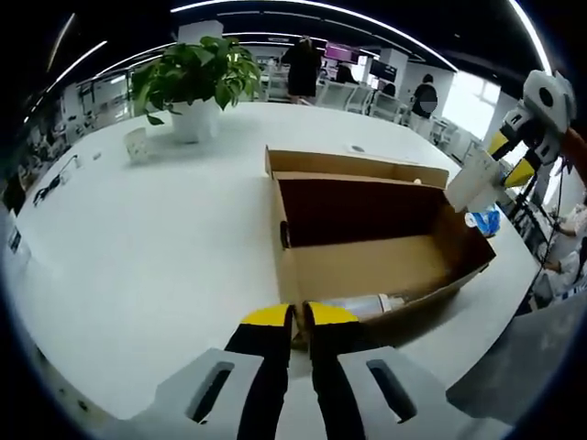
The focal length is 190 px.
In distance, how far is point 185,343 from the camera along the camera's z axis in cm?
14.2

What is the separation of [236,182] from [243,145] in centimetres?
17.5

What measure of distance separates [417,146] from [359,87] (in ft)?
6.087

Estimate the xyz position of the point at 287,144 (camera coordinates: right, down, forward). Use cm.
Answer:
(-3.4, -19.6, 49.1)

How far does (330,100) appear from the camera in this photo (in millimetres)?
1864

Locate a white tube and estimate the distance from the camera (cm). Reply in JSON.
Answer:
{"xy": [362, 302], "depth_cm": 17.6}

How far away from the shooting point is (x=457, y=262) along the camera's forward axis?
0.239m

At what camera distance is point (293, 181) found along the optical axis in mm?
207

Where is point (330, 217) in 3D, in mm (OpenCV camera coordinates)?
(40, 0, 252)

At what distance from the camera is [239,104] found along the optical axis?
0.837 m

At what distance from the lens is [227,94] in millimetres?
336

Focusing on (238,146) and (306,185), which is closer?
(306,185)

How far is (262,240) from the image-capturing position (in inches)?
9.99

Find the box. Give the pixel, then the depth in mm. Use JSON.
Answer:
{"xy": [367, 266], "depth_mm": 242}

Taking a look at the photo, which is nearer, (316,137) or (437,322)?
(437,322)

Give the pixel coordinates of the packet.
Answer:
[472, 179]

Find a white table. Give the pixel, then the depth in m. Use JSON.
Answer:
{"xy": [138, 247], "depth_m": 0.206}

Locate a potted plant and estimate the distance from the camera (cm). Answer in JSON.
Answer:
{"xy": [191, 78], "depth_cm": 29.1}

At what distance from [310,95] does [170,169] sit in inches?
100.13

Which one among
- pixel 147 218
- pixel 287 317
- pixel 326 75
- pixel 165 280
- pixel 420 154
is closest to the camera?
pixel 287 317

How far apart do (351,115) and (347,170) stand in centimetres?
71.6

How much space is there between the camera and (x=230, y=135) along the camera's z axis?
0.506 m
